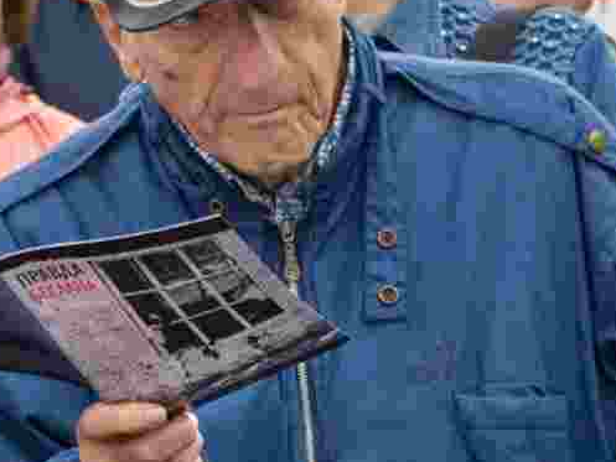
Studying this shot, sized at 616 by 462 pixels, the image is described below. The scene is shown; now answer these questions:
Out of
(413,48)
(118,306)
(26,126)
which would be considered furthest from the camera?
(26,126)

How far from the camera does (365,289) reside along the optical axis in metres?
2.61

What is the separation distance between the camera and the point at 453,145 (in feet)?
8.86

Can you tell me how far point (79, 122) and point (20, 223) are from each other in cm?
263

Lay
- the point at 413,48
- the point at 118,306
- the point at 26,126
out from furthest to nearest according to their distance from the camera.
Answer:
1. the point at 26,126
2. the point at 413,48
3. the point at 118,306

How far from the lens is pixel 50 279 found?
2296mm

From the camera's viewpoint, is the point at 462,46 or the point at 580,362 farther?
the point at 462,46

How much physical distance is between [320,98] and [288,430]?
378 mm

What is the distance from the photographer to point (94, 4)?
2890mm

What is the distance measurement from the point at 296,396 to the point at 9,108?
2802mm

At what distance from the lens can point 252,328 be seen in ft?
7.71

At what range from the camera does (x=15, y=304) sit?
2234 mm

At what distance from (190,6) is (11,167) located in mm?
2658

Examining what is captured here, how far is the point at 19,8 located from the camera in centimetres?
554

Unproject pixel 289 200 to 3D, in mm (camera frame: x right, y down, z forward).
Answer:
(-21, -35, 2637)

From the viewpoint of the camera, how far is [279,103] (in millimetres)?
2622

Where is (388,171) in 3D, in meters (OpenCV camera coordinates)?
(0.09, -0.07, 2.66)

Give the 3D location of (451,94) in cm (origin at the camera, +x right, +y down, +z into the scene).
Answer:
(17, -16, 273)

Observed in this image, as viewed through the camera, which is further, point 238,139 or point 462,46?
point 462,46

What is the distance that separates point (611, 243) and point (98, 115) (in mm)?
3006

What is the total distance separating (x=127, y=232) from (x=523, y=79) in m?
0.50

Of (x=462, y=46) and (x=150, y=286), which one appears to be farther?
(x=462, y=46)

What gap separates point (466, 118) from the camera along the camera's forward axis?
2.72 meters
